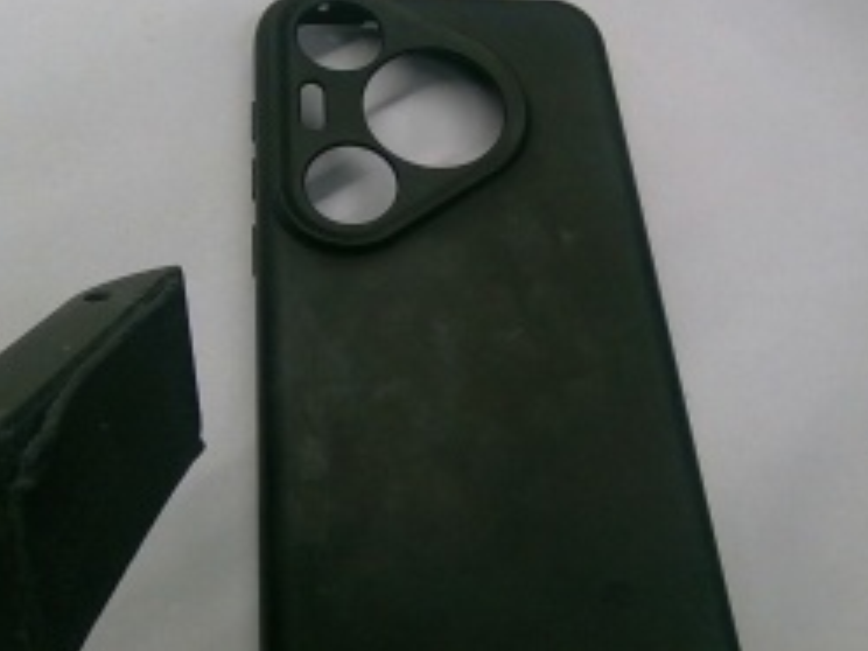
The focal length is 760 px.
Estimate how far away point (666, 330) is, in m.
0.147
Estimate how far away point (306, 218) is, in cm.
14.0
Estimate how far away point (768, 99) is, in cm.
18.6
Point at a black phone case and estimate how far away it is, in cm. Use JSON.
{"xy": [491, 565], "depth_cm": 12.4}
